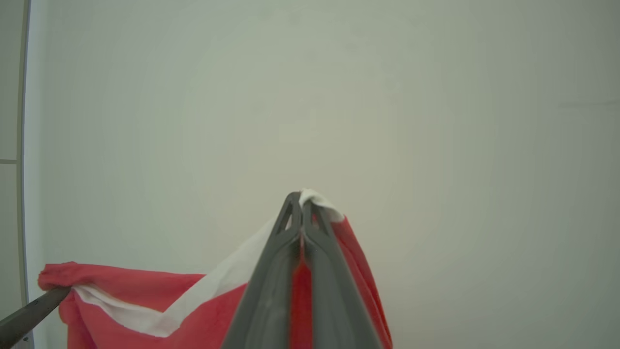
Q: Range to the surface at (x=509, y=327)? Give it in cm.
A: 22.6
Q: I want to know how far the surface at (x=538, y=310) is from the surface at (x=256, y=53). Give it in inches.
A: 19.1
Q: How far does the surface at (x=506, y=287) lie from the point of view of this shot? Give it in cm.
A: 22.9
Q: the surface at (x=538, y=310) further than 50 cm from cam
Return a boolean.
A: False
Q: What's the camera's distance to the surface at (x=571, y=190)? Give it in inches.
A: 7.9
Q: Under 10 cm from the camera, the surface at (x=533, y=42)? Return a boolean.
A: False
